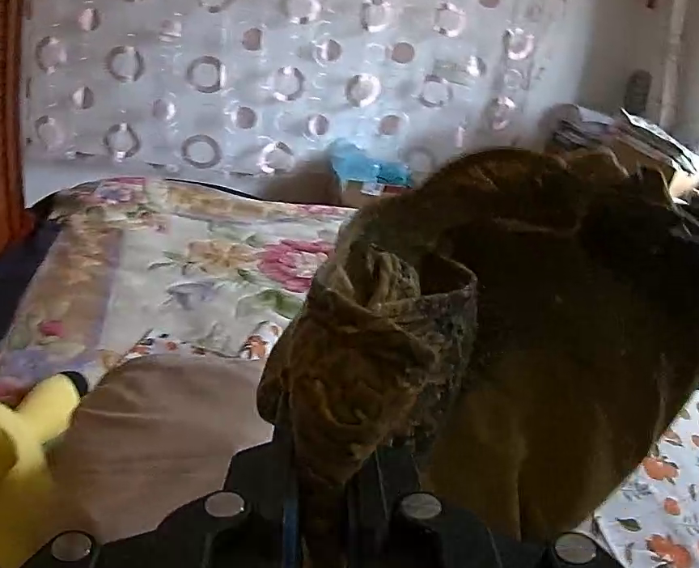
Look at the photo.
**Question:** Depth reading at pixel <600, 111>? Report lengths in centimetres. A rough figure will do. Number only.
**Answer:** 213

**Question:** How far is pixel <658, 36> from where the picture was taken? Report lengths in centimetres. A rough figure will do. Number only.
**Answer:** 175

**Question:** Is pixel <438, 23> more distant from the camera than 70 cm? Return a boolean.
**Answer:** true

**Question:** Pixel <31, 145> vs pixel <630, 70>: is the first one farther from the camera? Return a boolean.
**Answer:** false

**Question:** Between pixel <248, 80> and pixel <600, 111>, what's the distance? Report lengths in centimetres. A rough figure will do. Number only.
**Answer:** 165

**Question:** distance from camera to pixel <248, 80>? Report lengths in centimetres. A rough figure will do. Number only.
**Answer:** 176

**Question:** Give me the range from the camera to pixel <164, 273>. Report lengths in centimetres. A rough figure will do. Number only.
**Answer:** 93

